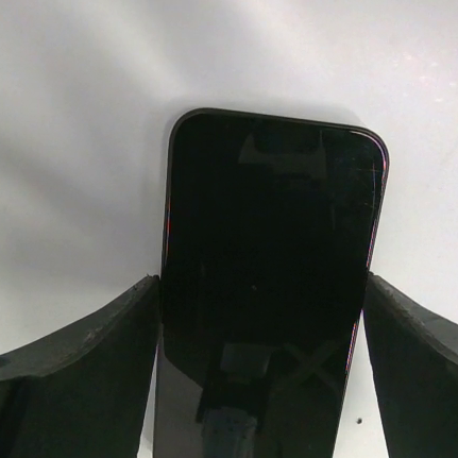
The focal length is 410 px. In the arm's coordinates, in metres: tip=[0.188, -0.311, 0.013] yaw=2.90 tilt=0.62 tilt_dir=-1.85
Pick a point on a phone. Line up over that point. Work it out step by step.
Phone: pixel (274, 197)
Going straight down, the gripper lands at: (262, 280)
Error right in the picture ~ 0.004 m
Error up in the picture ~ 0.032 m
Picture right, in the arm's axes = (cos(yaw), sin(yaw)) = (cos(2.90), sin(2.90)) = (-0.971, 0.239)
Picture up, in the arm's axes = (-sin(yaw), cos(yaw)) = (-0.239, -0.971)
Move = error right * picture right + error up * picture up = 0.004 * (-0.971, 0.239) + 0.032 * (-0.239, -0.971) = (-0.012, -0.030) m
Goal = tip + move = (0.188, -0.311) + (-0.012, -0.030) = (0.176, -0.341) m
Length of the move = sqrt((-0.012)**2 + (-0.030)**2) = 0.032 m
Lined up to begin with (within 0.02 m)? 0.032 >= 0.02, so no
